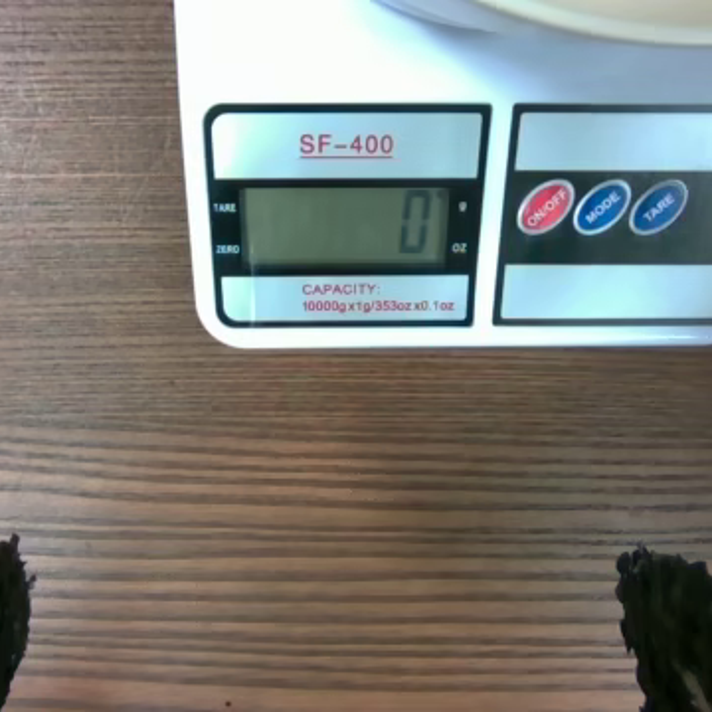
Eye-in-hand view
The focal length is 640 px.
### How far in the gripper's pointing direction does the TARE button at <661, 206> lie beyond the fingertips?
Around 91 millimetres.

### Check whether the end effector's approach axis comes within 20 millimetres of the scale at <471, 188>.
Nope.

### Should the hand be moved left or right to match up with the TARE button at <661, 206>?
Right.

### How far to go forward till I'm level with the scale?
Around 90 millimetres.

